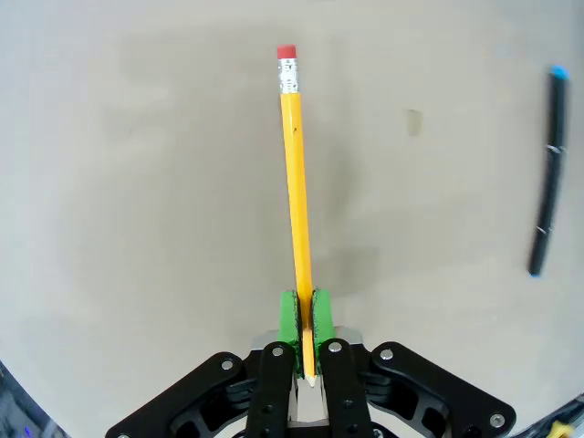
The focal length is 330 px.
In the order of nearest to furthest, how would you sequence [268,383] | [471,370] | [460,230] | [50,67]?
[268,383]
[50,67]
[460,230]
[471,370]

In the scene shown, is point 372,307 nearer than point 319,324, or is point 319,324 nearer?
point 319,324

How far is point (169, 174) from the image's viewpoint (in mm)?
149

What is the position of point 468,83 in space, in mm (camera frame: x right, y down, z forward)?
(86, -68, 134)

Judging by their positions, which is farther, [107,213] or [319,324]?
[107,213]

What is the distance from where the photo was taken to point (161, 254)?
166 millimetres

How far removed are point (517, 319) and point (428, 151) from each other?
15.9cm

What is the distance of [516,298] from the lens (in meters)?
0.19

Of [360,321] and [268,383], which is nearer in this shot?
[268,383]

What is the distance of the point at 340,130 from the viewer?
0.14 meters

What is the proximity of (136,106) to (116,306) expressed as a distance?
120 mm

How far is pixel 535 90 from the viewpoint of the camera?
0.440 feet

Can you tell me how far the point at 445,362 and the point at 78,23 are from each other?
0.31 meters

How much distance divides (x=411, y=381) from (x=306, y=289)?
0.200 feet

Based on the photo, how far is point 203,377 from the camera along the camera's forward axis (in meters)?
0.09

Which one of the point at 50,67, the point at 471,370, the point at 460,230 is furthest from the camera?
the point at 471,370

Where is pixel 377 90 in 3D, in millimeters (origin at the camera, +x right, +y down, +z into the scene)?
(38, -59, 136)

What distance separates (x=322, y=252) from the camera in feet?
0.55

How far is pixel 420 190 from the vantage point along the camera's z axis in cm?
15.7

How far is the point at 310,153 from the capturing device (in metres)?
0.15

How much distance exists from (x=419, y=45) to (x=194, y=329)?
0.20 meters

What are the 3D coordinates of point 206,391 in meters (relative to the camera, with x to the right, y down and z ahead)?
(-0.025, 0.050, 0.088)

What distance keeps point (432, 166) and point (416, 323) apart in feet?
0.33
